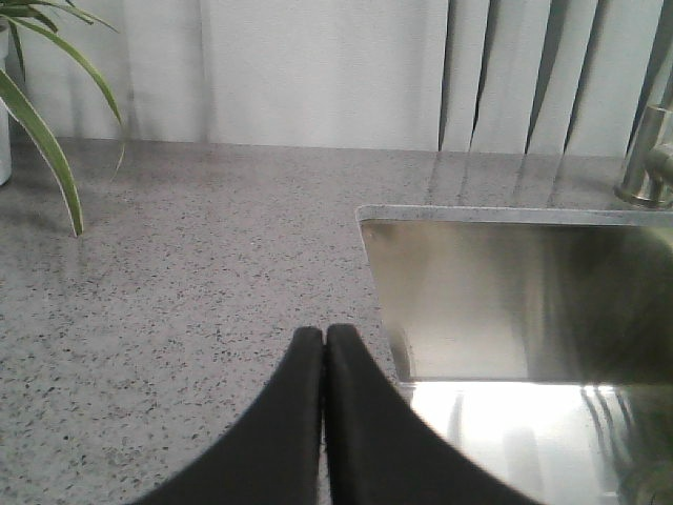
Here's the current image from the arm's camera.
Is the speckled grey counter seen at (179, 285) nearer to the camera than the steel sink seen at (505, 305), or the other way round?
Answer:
The speckled grey counter.
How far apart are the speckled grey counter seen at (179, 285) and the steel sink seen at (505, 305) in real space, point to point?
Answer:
Around 35 centimeters.
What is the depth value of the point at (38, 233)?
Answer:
Around 39 centimeters.
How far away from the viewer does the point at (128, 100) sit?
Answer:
Around 61 centimeters.
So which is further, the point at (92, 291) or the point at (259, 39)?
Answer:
The point at (259, 39).
